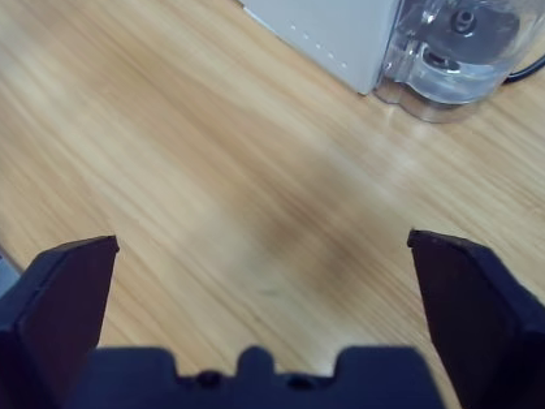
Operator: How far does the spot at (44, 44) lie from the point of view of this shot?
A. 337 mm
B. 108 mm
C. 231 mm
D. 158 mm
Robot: A. 337 mm
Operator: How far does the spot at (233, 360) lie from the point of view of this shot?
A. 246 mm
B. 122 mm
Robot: A. 246 mm
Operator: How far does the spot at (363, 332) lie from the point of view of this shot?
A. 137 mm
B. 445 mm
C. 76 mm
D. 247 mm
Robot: D. 247 mm
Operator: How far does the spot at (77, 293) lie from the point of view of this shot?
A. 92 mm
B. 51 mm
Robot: A. 92 mm
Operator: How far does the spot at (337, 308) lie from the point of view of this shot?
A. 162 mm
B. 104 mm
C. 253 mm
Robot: C. 253 mm
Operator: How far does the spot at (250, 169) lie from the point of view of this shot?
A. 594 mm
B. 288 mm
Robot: B. 288 mm
